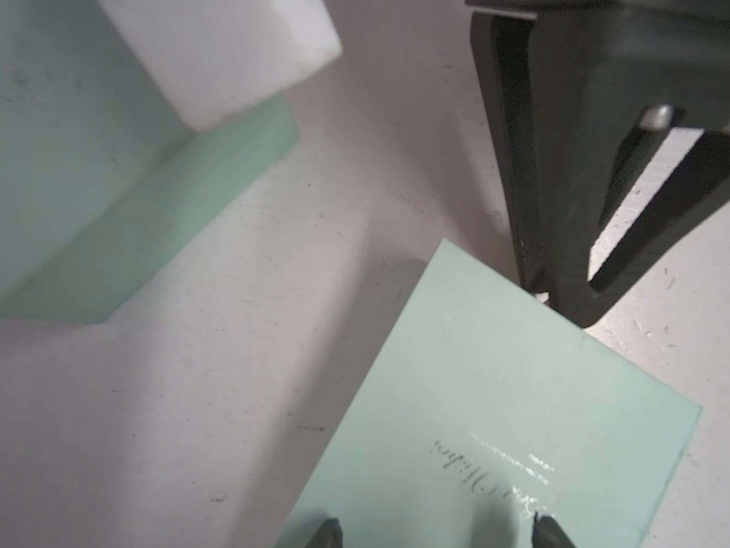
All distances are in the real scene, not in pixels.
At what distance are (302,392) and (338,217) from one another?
58 mm

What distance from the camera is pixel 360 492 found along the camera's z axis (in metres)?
0.094

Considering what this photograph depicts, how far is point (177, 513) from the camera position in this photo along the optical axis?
12.3 cm

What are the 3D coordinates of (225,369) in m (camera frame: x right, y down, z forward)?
(-0.045, 0.030, 0.128)

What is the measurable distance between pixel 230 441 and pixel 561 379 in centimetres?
10.6

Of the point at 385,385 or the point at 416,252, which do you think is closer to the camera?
the point at 385,385

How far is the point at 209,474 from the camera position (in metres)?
0.124

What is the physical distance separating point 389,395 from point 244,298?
0.061 meters

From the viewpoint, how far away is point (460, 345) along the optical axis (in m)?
0.099

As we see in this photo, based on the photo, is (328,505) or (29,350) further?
(29,350)

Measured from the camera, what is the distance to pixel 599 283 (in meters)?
0.104

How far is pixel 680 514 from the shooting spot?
0.412 feet

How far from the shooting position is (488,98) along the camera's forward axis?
0.345ft

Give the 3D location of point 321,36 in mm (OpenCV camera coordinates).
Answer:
(-6, -36, 64)

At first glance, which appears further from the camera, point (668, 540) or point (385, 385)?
point (668, 540)

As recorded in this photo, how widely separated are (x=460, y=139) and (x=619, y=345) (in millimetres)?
95

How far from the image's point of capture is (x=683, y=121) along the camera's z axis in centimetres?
6.6

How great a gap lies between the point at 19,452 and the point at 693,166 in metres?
0.206

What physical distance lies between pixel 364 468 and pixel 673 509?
0.128 metres

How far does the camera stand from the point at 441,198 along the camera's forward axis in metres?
0.135

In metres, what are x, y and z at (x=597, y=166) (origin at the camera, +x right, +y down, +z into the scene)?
(0.047, -0.020, 0.072)
